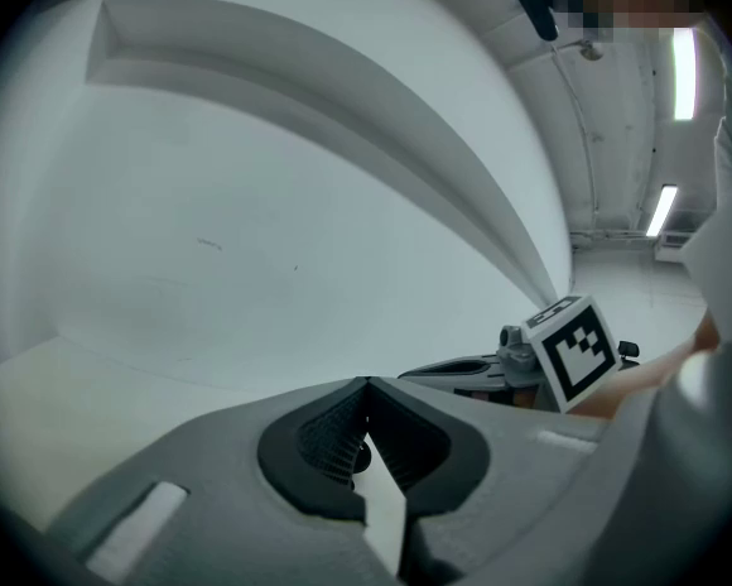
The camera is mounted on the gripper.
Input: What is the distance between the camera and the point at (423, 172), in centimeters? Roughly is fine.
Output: 53
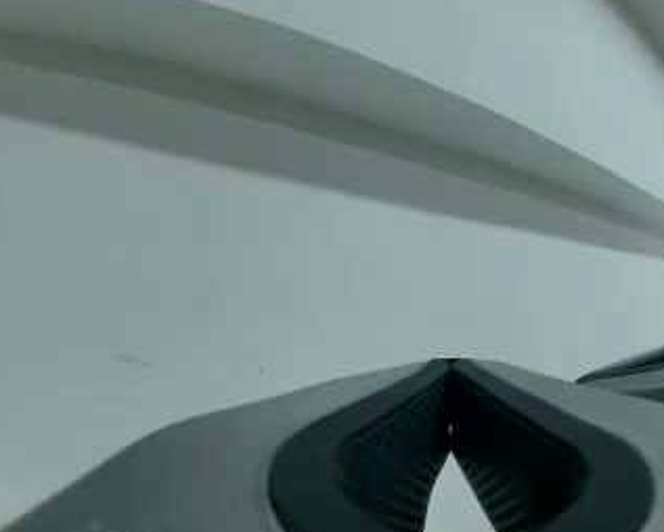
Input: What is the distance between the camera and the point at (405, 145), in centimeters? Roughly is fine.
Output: 58
